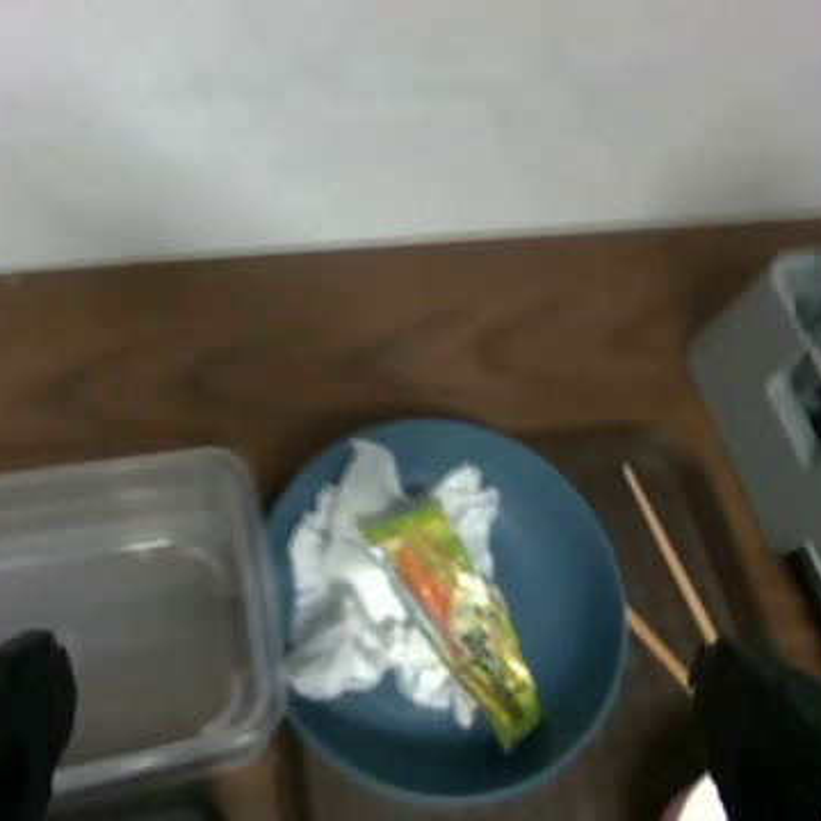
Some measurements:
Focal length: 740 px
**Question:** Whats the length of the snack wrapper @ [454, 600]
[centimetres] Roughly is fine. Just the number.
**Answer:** 13

